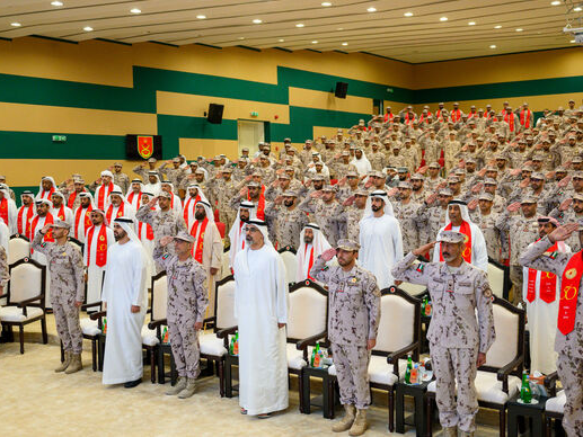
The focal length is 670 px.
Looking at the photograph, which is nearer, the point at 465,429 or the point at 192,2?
the point at 465,429

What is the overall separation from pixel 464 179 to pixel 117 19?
7.50 meters

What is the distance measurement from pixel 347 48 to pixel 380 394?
56.1 ft

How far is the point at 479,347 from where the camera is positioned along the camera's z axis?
4.47m

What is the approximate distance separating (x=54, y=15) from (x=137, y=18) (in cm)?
159

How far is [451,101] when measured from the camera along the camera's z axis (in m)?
25.9

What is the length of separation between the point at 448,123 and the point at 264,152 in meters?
5.45

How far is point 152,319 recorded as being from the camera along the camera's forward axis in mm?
6815

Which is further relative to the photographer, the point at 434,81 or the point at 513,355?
the point at 434,81

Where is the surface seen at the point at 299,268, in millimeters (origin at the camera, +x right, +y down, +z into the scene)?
(86, 538, 7180)

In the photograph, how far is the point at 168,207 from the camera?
897cm

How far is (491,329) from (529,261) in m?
0.52

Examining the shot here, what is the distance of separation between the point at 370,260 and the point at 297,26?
9.81m

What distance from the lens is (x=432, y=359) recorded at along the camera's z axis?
15.1 feet

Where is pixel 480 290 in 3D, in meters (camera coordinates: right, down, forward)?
(1.27, 0.48, 4.41)

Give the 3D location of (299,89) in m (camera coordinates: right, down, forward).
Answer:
(0.26, -4.19, 21.68)

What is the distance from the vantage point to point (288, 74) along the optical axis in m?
21.3

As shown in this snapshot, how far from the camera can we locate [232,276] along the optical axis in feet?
21.2

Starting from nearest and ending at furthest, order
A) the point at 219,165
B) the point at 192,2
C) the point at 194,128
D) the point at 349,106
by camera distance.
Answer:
the point at 192,2, the point at 219,165, the point at 194,128, the point at 349,106

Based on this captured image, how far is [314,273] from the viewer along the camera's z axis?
211 inches

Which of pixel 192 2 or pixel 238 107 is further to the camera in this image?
pixel 238 107

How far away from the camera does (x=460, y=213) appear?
20.9ft

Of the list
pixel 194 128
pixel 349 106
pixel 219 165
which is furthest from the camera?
pixel 349 106
